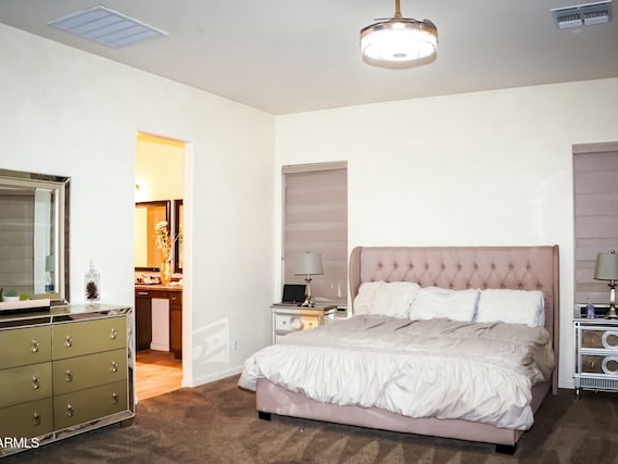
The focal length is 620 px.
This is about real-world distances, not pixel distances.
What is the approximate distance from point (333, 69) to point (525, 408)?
3042mm

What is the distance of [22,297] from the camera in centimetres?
419

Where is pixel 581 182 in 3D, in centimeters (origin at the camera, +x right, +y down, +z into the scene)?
(247, -45, 558)

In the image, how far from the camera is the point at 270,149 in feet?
22.7

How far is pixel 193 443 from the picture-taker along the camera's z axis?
13.1 ft

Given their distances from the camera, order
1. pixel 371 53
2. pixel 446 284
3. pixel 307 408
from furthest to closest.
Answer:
pixel 446 284, pixel 307 408, pixel 371 53

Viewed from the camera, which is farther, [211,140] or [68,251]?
[211,140]

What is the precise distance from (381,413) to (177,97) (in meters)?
3.31

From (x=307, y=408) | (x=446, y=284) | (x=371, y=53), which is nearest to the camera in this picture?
(x=371, y=53)

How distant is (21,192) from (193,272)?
1.81 meters

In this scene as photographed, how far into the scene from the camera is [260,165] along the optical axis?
6714mm

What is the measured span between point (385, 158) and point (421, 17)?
2.44 meters

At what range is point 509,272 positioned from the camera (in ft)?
18.5

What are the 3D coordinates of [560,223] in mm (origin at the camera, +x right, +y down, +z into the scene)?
(2291, -79, 5604)

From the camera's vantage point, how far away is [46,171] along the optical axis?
447 centimetres

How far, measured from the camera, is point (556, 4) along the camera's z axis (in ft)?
12.5

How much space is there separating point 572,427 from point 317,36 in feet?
10.7

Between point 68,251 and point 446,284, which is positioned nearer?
point 68,251

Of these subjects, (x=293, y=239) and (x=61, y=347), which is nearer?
(x=61, y=347)

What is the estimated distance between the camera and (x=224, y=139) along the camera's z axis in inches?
242

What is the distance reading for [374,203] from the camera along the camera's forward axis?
21.1 ft

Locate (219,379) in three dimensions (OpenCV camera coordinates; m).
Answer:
(-0.86, 1.43, 5.94)

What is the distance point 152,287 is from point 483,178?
12.5 ft
